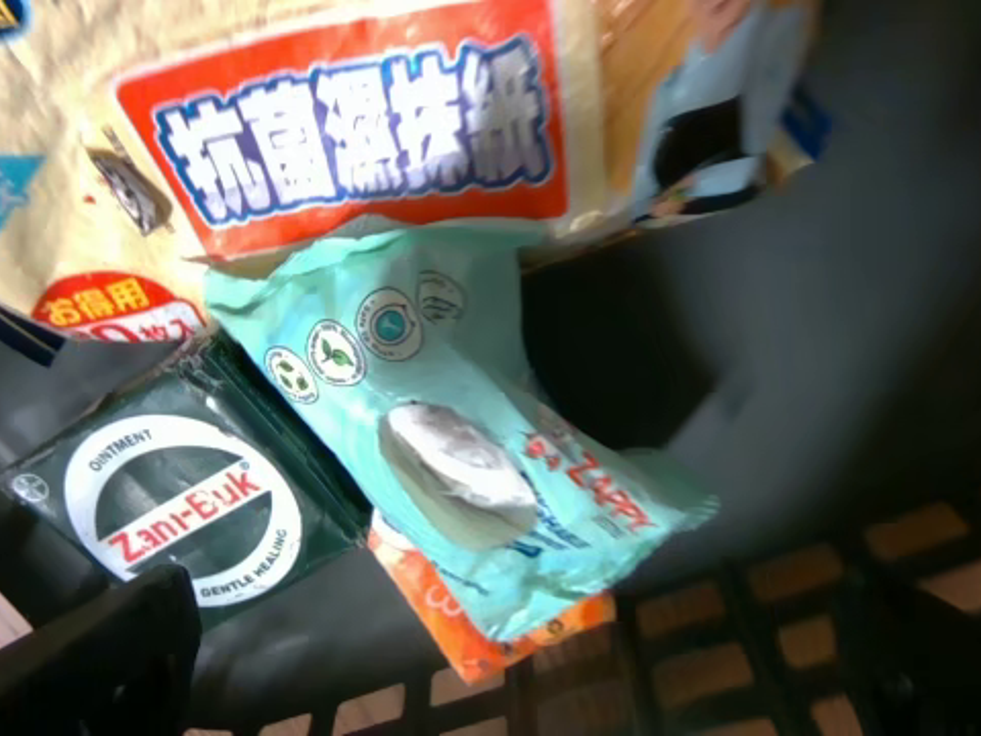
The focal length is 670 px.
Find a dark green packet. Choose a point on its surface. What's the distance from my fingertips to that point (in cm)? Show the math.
Where the fingertips would meet: at (502, 604), depth ~ 9.5 cm
Dark green packet: at (189, 479), depth ~ 15.5 cm
Forward = object depth - fingertip depth = 15.5 - 9.5 = 6.0 cm
Right of the fingertips ~ -7.4 cm
Down from the fingertips ~ -0.8 cm
Total distance = sqrt(forward**2 + right**2 + down**2) = sqrt(6.0**2 + (-7.4)**2 + (-0.8)**2) = 9.6 cm
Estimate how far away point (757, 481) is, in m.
0.209
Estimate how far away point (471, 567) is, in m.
0.161
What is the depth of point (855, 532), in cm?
20.3
